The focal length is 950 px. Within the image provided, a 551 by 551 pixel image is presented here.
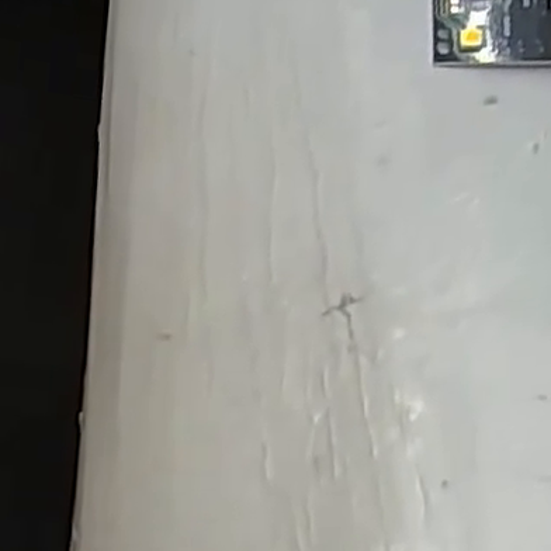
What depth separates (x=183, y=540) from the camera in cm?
17.1

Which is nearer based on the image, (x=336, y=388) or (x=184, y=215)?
(x=336, y=388)

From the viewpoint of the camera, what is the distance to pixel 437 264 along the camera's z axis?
19.4cm

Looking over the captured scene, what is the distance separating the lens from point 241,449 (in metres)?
0.178

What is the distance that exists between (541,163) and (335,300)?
5.8 cm

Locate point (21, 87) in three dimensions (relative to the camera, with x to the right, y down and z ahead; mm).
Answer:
(-158, -115, 628)

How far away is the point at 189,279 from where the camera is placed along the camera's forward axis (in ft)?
0.651

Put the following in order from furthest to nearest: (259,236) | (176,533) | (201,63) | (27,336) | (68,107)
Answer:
(27,336), (68,107), (201,63), (259,236), (176,533)

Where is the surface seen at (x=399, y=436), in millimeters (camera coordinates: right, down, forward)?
(23, 30, 175)

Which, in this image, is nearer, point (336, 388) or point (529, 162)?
point (336, 388)

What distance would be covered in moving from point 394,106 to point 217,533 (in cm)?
10.1

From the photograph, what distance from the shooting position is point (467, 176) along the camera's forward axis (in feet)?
0.673

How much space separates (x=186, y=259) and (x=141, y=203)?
20 mm

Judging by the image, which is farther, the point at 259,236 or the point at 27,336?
the point at 27,336

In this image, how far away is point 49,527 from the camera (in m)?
0.579

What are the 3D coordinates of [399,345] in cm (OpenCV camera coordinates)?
(2.4, 1.4, 18.4)

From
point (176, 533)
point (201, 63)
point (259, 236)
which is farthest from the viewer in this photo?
point (201, 63)

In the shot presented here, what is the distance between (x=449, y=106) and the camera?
21.4cm

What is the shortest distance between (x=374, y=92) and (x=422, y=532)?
10.0 cm

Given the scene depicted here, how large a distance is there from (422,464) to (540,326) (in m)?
0.039

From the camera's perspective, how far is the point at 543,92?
0.709 feet

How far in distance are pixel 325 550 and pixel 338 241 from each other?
64 millimetres

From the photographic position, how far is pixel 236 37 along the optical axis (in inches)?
9.11
